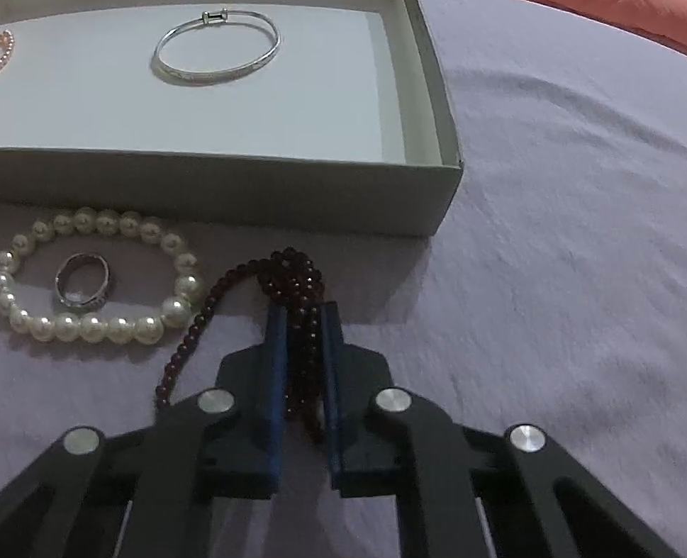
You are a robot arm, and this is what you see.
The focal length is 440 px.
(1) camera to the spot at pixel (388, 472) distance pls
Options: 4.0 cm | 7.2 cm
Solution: 7.2 cm
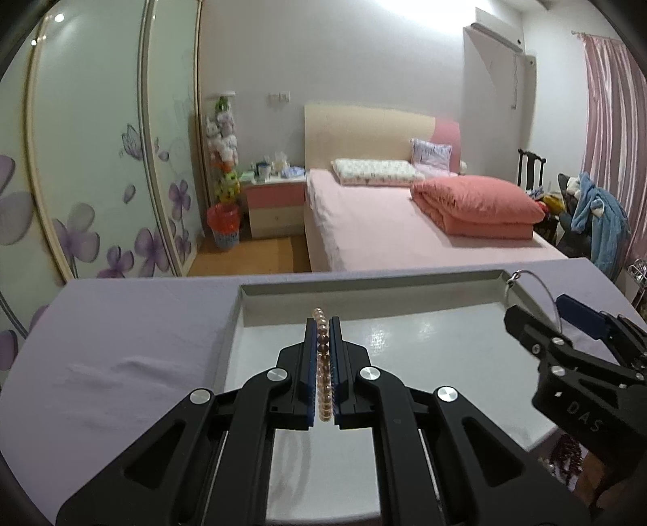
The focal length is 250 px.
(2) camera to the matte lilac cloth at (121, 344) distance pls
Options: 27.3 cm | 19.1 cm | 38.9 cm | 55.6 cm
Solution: 19.1 cm
